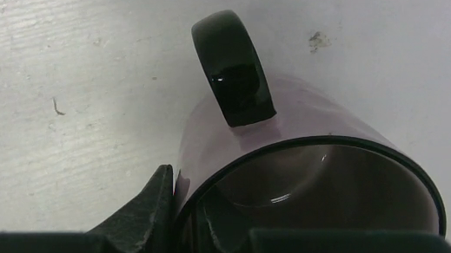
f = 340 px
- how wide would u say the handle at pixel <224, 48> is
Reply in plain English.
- Looks like 0.7 inches.
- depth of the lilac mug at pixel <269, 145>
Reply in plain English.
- Roughly 3.8 inches.
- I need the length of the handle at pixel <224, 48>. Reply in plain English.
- Around 1.4 inches long.
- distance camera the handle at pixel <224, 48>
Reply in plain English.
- It's roughly 4.0 inches from the lens.
